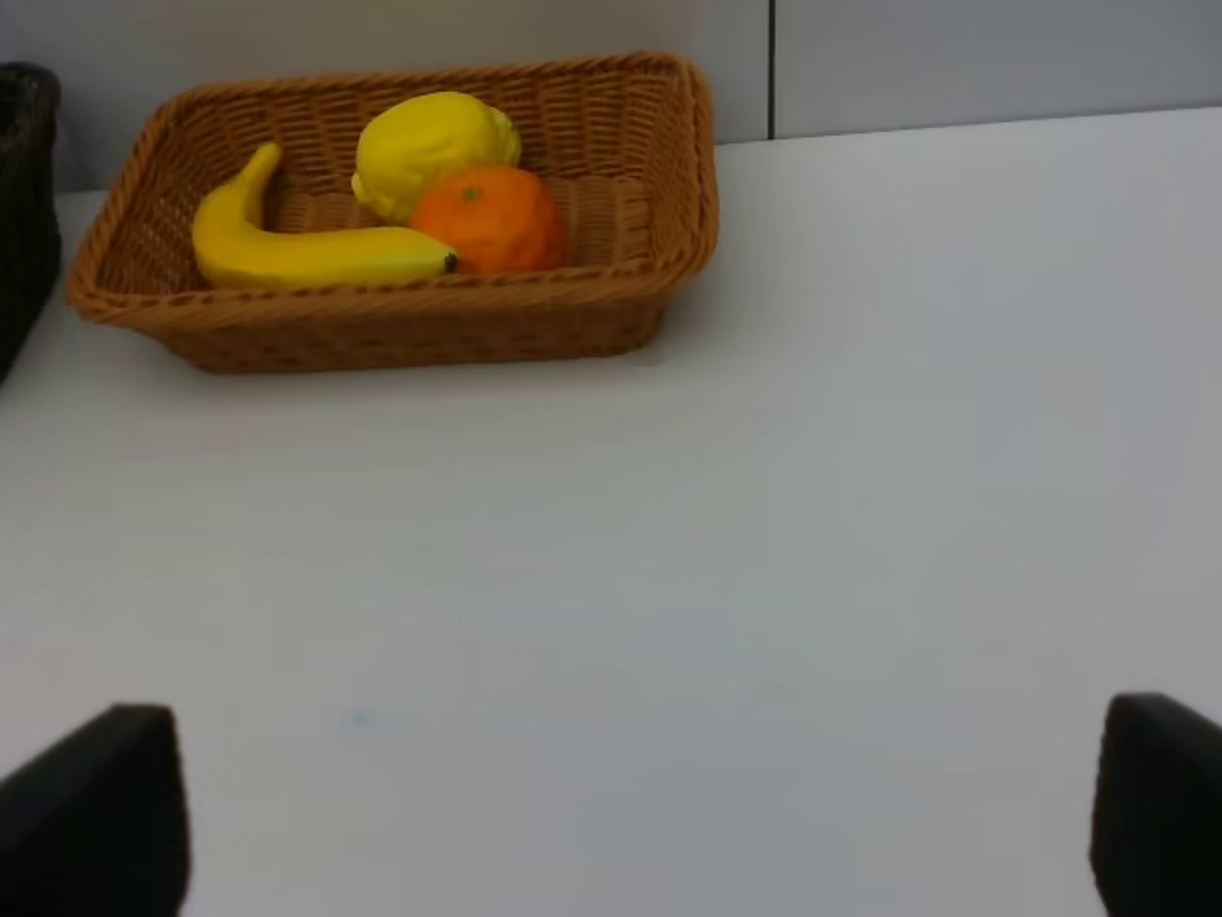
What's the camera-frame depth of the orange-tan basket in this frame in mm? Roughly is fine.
I'd say 529 millimetres.

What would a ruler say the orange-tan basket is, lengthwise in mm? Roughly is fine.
It comes to about 299 millimetres.

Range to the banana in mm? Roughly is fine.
It's 540 millimetres away.

